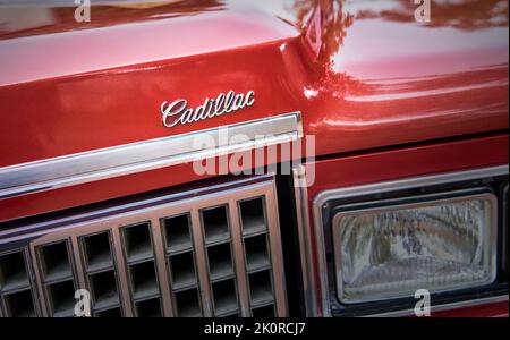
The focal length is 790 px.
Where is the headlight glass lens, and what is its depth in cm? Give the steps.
Pixel: (415, 248)
Opposite edges: (337, 262), (495, 235)
Apparent size = sqrt((495 - 337)^2 + (262 - 235)^2) = 160 px
Physical size ≈ 16.3 cm
Depth = focal length * physical size / apparent size = 790 * 16.3 / 160 = 80.5 cm
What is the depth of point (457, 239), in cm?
79.9
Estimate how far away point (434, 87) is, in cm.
75.8
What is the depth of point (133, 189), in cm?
75.9
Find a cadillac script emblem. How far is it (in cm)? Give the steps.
Pixel: (205, 109)
Opposite edges: (162, 117), (254, 98)
Apparent size = sqrt((254 - 162)^2 + (117 - 98)^2) = 94 px
Physical size ≈ 8.9 cm
Depth = focal length * physical size / apparent size = 790 * 8.9 / 94 = 74.8 cm
